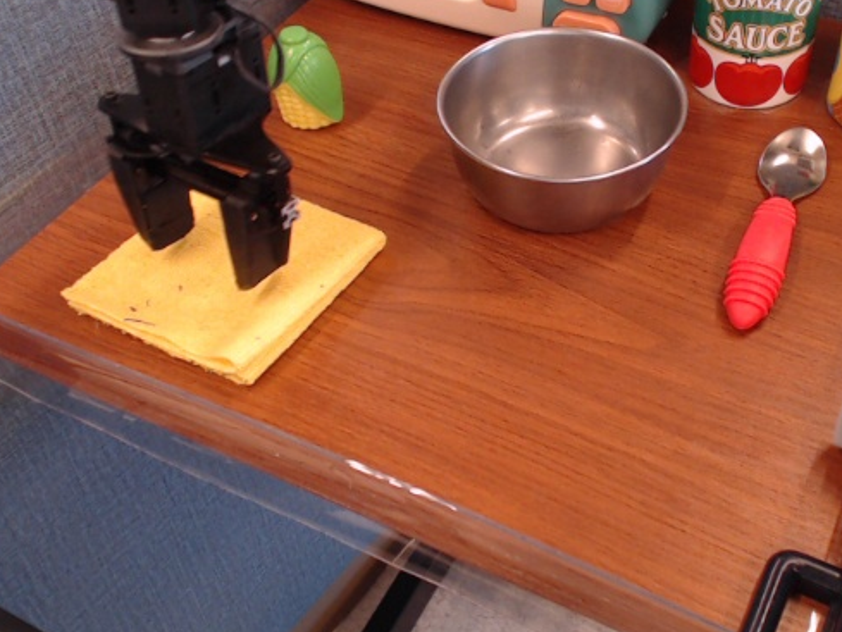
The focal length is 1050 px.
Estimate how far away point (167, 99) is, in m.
0.414
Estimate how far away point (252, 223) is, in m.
0.427
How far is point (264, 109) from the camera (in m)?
0.449
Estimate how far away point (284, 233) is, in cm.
45.6
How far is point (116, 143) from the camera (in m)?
0.454
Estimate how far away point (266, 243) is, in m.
0.454
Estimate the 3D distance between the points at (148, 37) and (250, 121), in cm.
5.8
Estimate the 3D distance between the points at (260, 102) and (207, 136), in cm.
3.2
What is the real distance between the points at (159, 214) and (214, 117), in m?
0.072
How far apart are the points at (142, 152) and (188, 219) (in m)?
0.046
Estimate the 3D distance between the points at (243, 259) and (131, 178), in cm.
6.4
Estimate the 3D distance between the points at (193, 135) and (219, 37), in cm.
4.1
